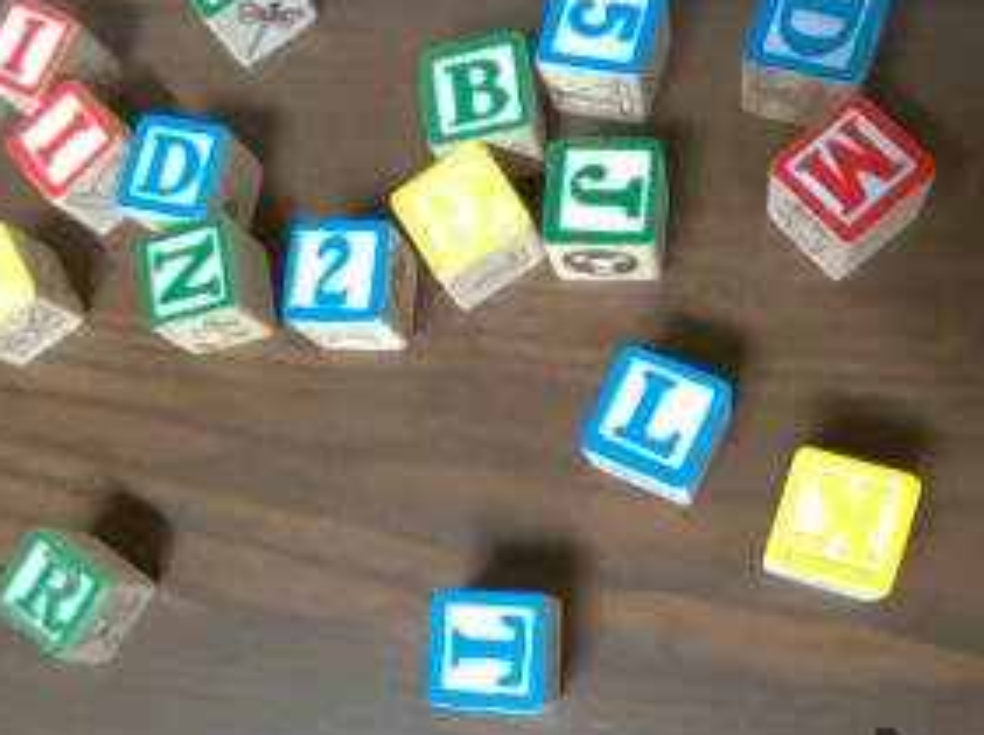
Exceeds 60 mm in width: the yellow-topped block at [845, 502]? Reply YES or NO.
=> NO.
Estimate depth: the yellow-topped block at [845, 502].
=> 0.274 m.
